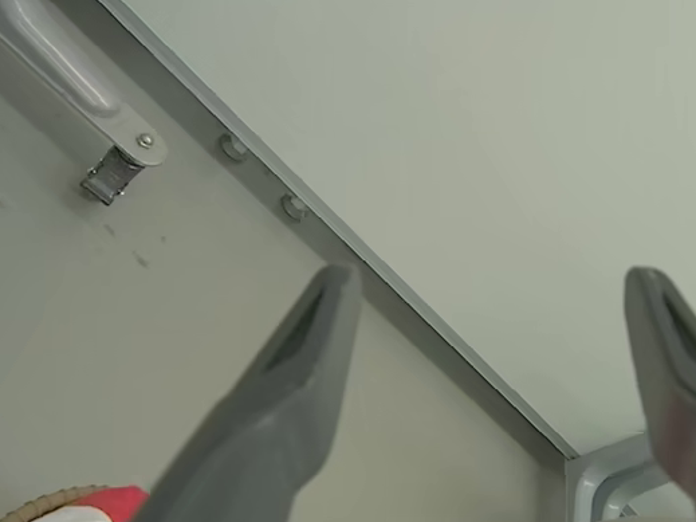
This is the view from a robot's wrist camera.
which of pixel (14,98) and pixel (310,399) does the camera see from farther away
Pixel (14,98)
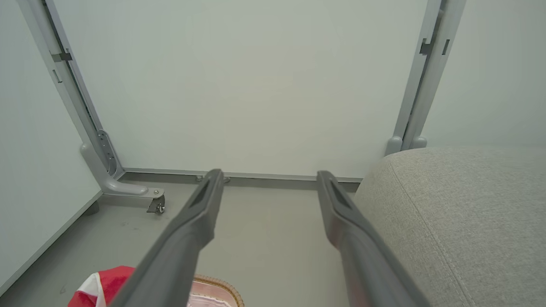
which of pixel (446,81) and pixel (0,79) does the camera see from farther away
Pixel (446,81)
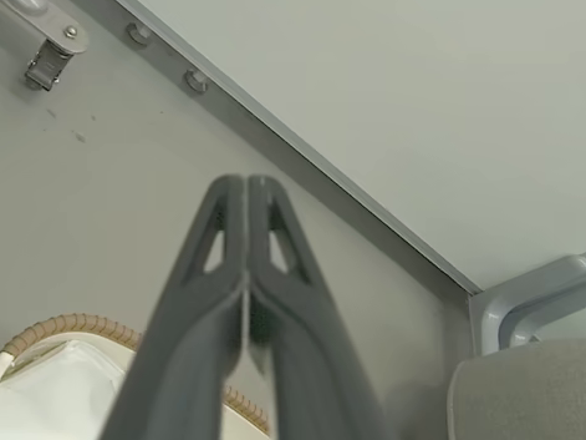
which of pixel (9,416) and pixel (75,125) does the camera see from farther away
Pixel (75,125)
